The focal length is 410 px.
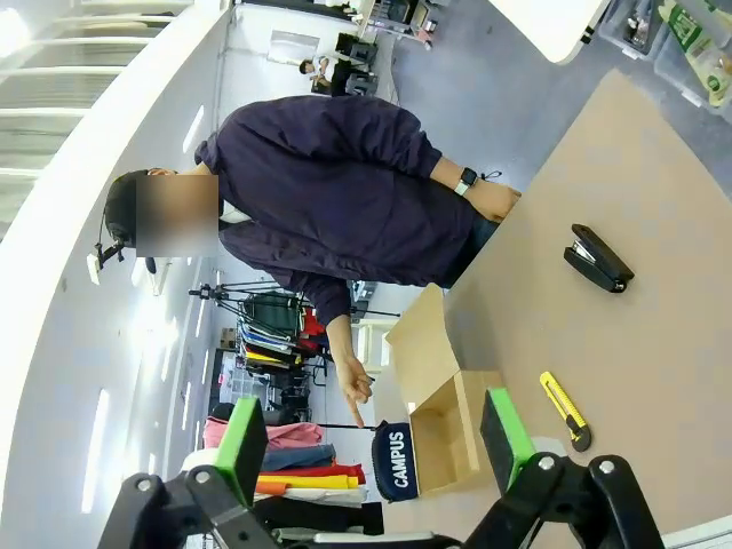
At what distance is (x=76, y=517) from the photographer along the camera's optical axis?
2327 mm

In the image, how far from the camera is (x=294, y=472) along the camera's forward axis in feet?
6.78

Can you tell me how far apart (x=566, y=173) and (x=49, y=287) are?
2669 mm

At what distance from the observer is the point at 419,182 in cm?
90.7

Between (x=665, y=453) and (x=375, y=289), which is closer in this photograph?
(x=665, y=453)

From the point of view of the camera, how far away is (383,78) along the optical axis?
4556mm

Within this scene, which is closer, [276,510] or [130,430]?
[276,510]

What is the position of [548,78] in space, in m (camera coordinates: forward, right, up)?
(1.827, 0.949, 1.067)

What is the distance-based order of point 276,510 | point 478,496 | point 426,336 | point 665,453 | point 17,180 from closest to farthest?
1. point 665,453
2. point 478,496
3. point 426,336
4. point 276,510
5. point 17,180

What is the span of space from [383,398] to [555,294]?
80.1cm

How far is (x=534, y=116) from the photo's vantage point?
1954mm

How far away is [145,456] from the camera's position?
4365 mm

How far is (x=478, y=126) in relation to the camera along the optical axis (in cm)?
252.6

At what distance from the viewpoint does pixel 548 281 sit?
2.042 ft

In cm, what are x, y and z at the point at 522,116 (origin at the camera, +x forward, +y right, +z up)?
(206.4, 86.8, 93.0)

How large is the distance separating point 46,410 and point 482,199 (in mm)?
2867

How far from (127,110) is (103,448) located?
2.99m
